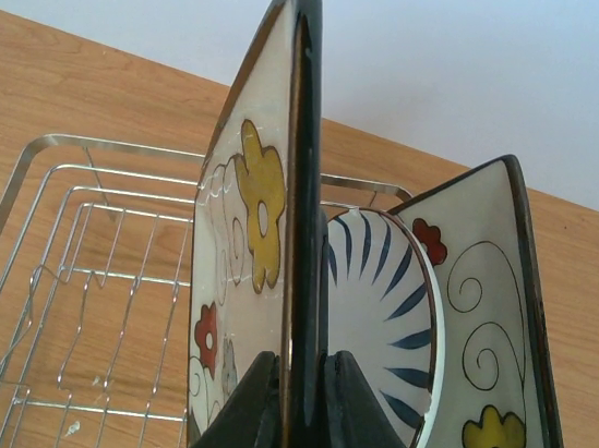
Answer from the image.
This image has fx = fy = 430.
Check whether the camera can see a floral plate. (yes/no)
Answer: Yes.
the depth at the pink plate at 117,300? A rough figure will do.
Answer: I don't see a pink plate.
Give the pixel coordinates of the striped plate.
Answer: 382,290
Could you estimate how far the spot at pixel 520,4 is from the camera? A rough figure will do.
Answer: 12 inches.
